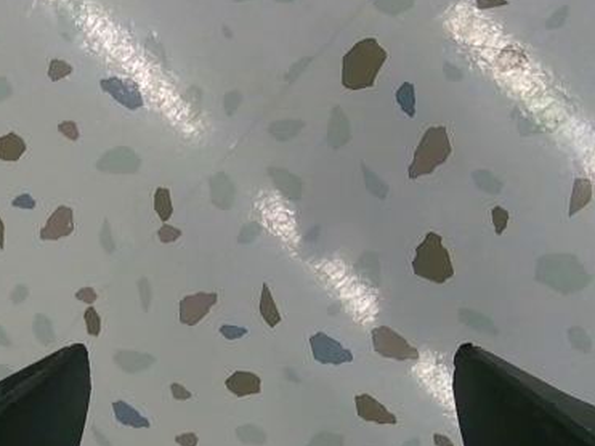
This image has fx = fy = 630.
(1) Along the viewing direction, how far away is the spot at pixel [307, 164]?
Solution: 0.248 m
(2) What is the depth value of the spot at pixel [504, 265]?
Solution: 0.239 m
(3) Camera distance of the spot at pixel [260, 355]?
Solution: 0.267 m
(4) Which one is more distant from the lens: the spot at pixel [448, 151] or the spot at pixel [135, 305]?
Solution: The spot at pixel [135, 305]
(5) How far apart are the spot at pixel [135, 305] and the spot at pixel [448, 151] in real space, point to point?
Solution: 0.146 m
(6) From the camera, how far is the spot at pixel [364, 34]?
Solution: 0.236 m
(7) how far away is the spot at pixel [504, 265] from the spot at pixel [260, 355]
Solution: 0.106 m
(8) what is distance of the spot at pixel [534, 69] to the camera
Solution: 0.226 m
